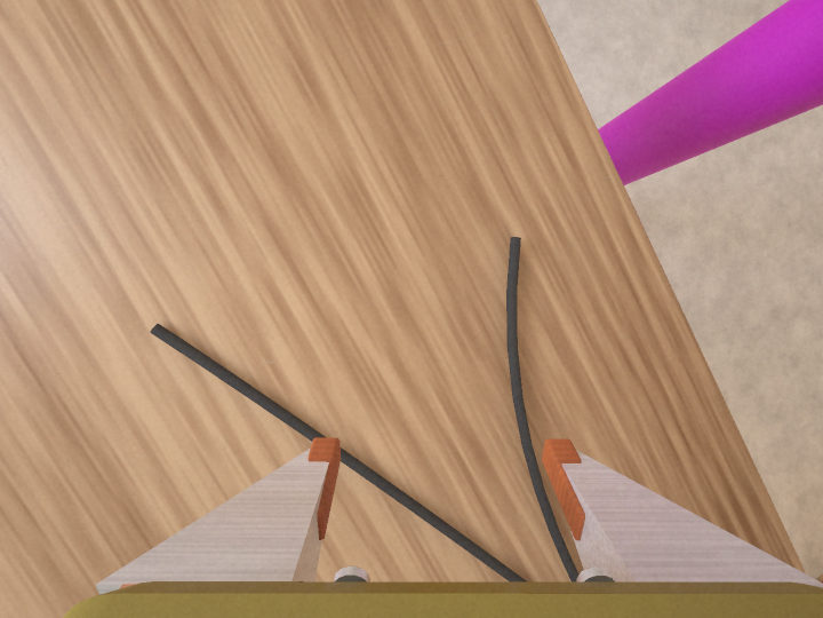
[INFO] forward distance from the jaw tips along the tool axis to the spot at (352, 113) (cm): 15.4
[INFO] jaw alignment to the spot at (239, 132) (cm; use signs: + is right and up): (-9.3, +7.8)
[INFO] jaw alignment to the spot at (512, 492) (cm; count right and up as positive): (+5.0, -11.1)
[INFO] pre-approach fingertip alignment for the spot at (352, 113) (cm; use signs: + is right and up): (-3.7, +8.7)
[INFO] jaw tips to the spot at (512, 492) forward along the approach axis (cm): 9.3
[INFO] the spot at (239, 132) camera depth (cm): 21.1
